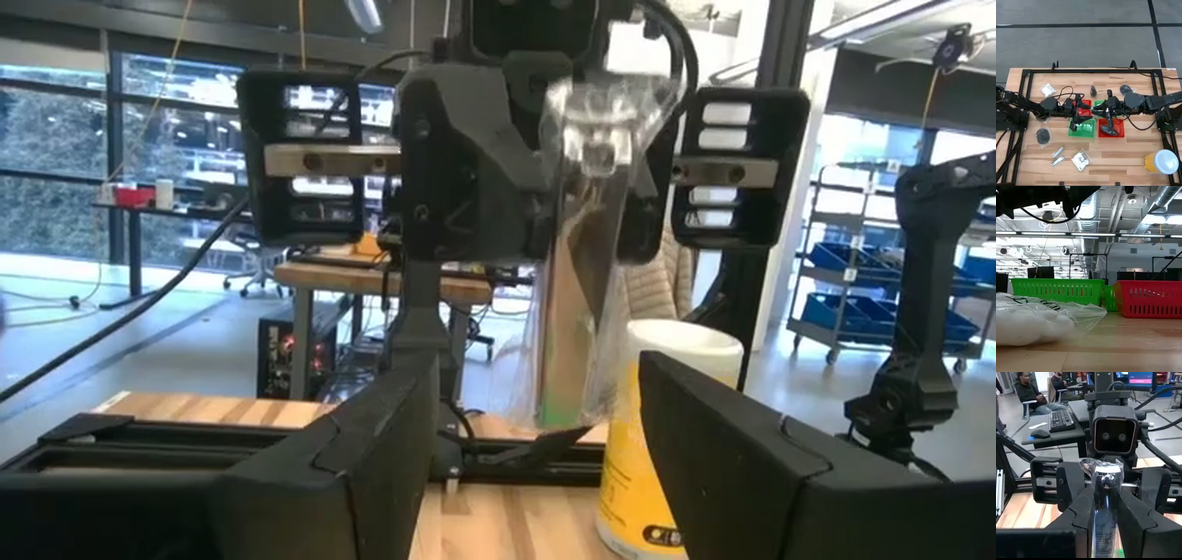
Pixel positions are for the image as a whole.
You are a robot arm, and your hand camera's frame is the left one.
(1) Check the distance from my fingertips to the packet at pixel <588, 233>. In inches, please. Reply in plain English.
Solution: Right now, the packet at pixel <588, 233> is 1.2 in from the gripper tips.
